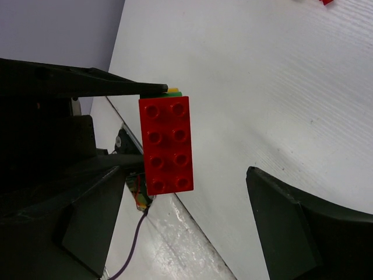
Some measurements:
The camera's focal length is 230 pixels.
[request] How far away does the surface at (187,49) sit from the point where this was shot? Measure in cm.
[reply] It's about 40.1 cm away.
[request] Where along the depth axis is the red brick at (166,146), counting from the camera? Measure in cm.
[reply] 14.8 cm.
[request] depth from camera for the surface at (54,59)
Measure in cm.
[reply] 57.8 cm.
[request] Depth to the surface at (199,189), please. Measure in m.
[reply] I'd say 0.405 m.
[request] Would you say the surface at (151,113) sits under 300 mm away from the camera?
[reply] yes
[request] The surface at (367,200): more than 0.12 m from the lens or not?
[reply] yes
